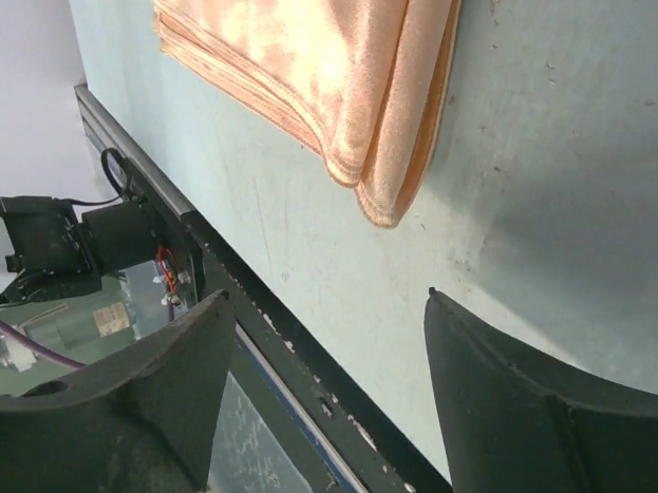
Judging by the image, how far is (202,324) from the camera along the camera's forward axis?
11.2cm

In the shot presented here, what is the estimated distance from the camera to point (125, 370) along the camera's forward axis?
0.083 m

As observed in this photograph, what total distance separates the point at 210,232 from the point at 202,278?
5.1cm

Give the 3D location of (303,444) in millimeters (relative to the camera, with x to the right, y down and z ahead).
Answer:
(-18, 142, 325)

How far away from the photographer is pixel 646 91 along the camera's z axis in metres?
0.098

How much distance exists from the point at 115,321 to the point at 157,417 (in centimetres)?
82.2

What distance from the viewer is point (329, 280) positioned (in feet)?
0.770

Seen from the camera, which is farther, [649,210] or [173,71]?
[173,71]

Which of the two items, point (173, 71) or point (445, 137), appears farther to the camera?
point (173, 71)

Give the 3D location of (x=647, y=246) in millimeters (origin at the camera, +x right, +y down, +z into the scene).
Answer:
(76, 0, 107)

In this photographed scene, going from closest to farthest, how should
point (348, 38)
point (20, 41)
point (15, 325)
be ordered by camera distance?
point (348, 38) < point (20, 41) < point (15, 325)

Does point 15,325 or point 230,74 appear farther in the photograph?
point 15,325

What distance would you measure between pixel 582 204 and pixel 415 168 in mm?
53

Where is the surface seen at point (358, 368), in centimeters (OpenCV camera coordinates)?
(1.5, 6.4, 23.8)

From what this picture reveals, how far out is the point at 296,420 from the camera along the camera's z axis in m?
0.323

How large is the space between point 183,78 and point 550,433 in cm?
31.2

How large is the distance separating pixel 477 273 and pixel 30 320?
779 mm

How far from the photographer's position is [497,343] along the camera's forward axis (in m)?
0.097

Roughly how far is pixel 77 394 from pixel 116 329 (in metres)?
0.847

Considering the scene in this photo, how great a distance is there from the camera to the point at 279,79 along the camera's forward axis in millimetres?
214

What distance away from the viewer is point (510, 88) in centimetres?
12.4

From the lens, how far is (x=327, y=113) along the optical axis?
190 millimetres

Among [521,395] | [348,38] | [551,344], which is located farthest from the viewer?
[348,38]
